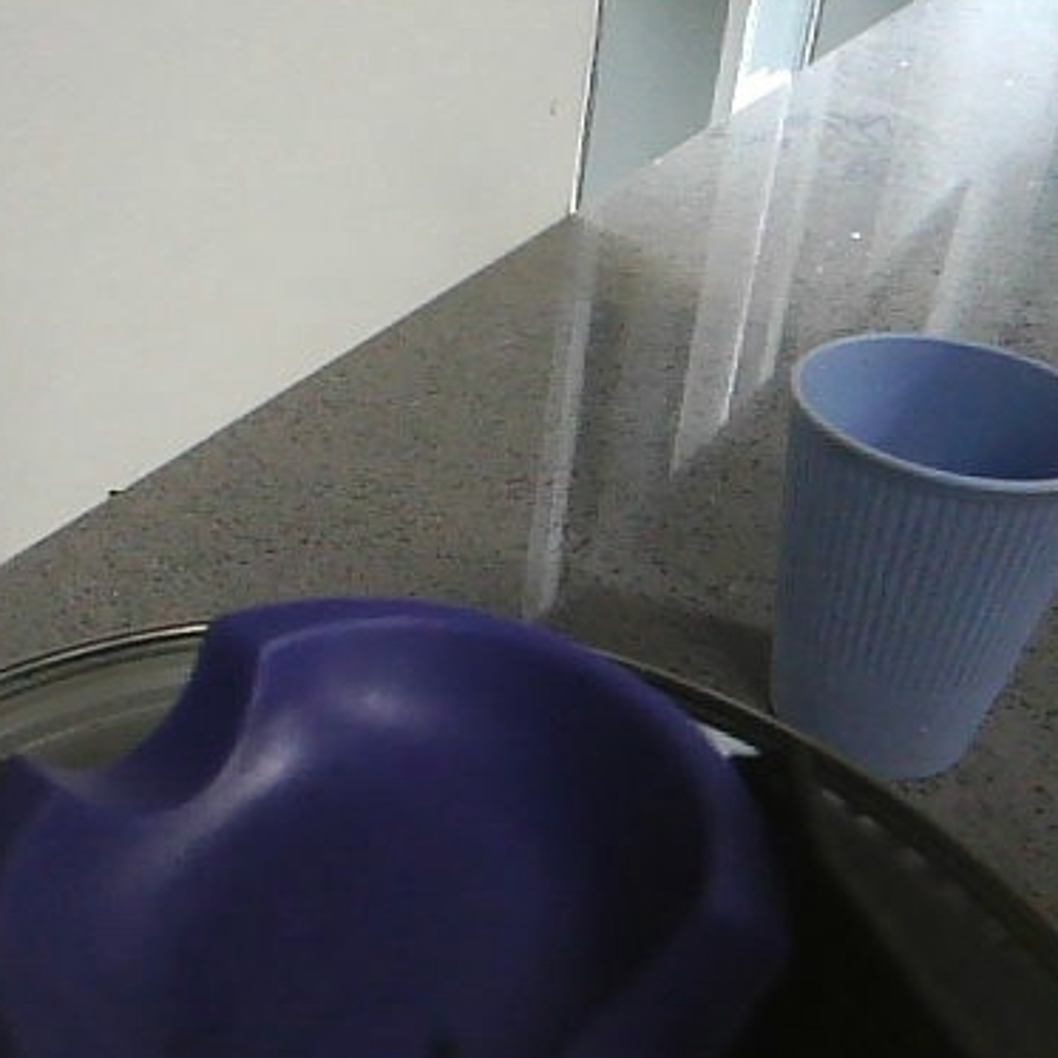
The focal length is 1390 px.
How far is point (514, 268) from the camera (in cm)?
69.8
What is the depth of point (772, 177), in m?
0.827
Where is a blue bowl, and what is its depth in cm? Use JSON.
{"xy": [415, 914], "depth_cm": 9.7}
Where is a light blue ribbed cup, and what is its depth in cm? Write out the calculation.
Location: (957, 503)
Opposite edges: (787, 475), (1042, 611)
Apparent size = √((1042 - 787)² + (611 - 475)²) = 289 px
True size ≈ 7.3 cm
Distance from the camera = focal length × true size / apparent size = 1390 × 7.3 / 289 = 35.1 cm
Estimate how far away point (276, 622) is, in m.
0.110
